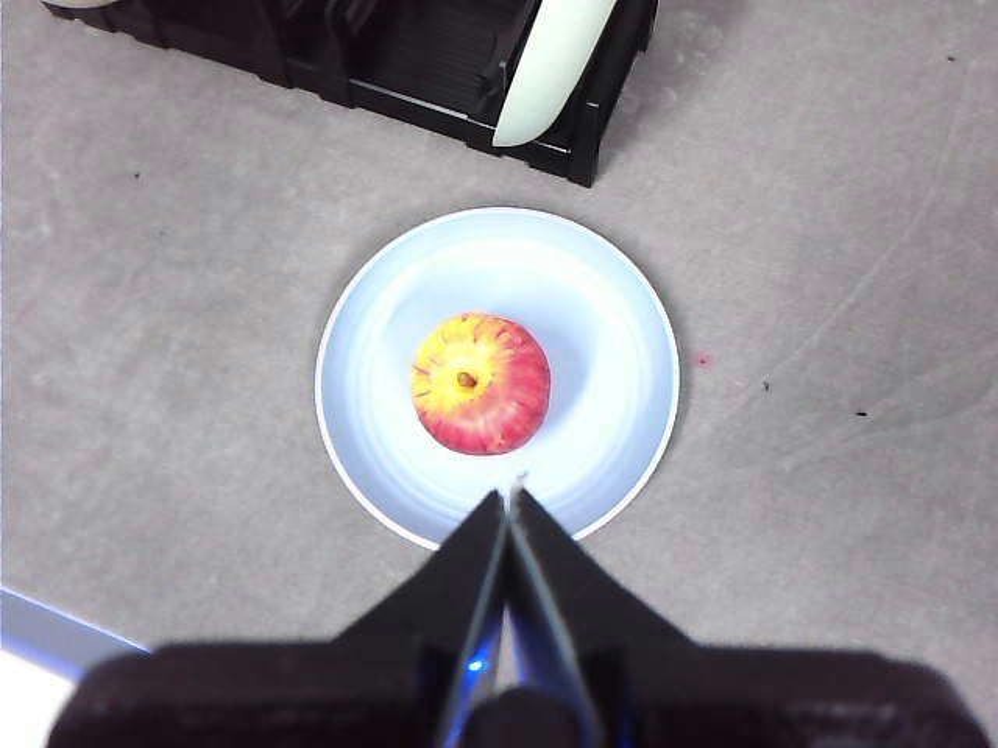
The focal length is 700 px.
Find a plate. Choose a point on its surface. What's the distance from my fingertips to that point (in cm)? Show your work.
Where the fingertips would meet: at (510, 507), depth ≈ 13.4 cm
Plate: at (535, 268), depth ≈ 42.5 cm
Forward = object depth - fingertip depth = 42.5 - 13.4 = 29.1 cm
Right of the fingertips ≈ 1.5 cm
Down from the fingertips ≈ -8.8 cm
Total distance = √(forward² + right² + down²) = √(29.1² + 1.5² + (-8.8)²) = 30.4 cm
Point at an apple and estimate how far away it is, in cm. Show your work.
Pixel: (479, 366)
Edges: (481, 314), (481, 454)
Apparent span = 454 - 314 = 140 px
Actual span ≈ 7.0 cm
Distance from the camera = focal length · actual span / apparent span = 700 · 7.0 / 140 = 35.0 cm
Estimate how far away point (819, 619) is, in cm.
36.9
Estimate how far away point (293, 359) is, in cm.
41.9
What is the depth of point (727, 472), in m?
0.391
